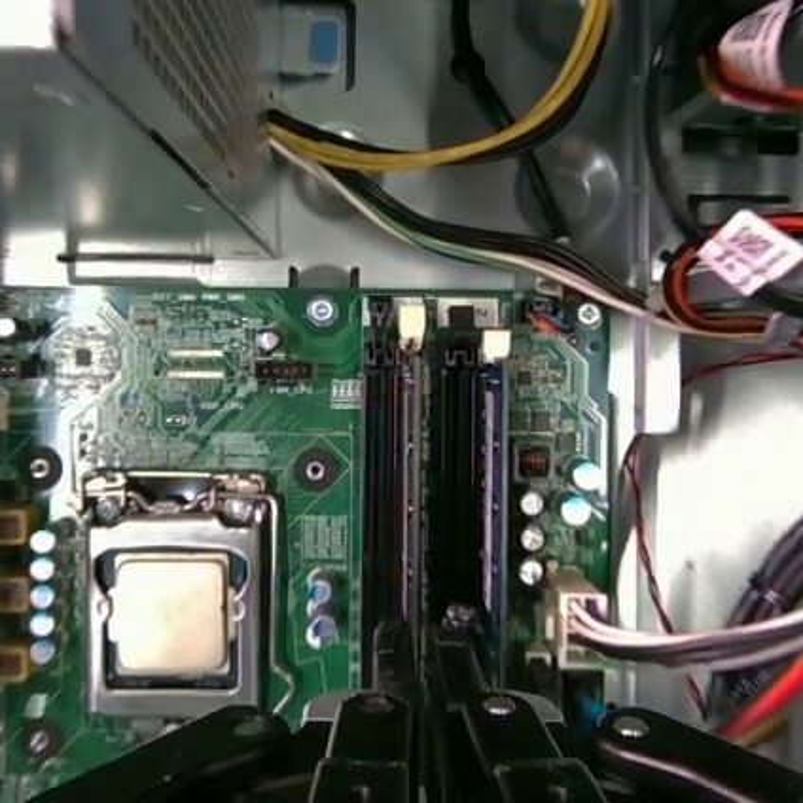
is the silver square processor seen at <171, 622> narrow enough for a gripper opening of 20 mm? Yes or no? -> No
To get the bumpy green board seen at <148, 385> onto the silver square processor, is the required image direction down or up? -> Down
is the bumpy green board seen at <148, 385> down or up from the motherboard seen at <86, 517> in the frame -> Up
